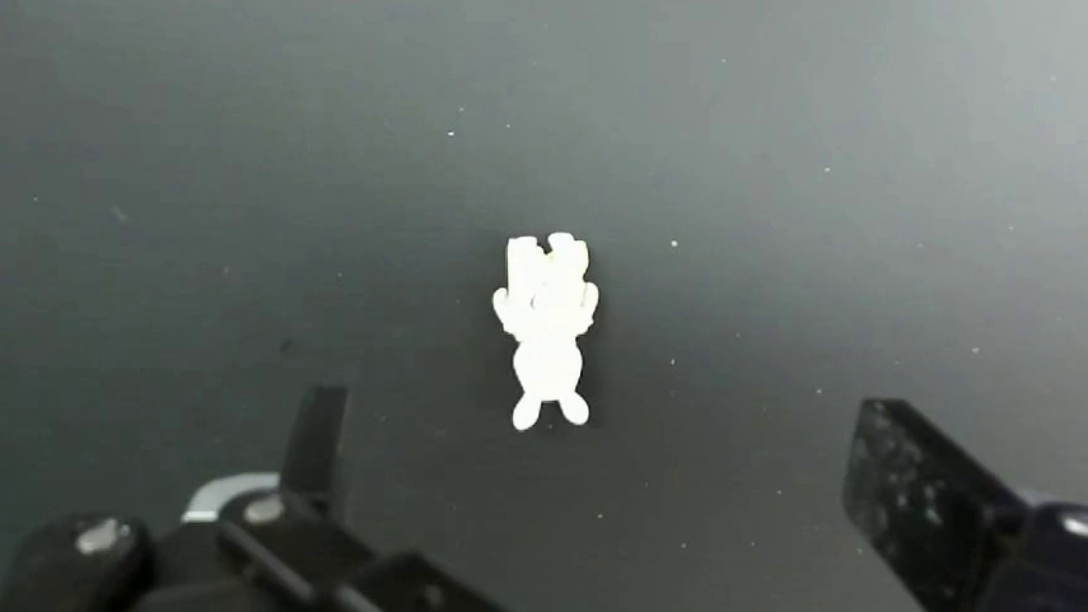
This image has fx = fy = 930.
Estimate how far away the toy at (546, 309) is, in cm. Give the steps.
True size ≈ 7.5 cm
Endpoints: (541, 248), (555, 400)
Size in the image = √((555 - 541)² + (400 - 248)²) = 153 px
Depth = focal length × true size / size in the image = 930 × 7.5 / 153 = 45.6 cm
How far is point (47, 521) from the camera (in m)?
0.591
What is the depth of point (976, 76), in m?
0.406
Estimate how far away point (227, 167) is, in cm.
49.8
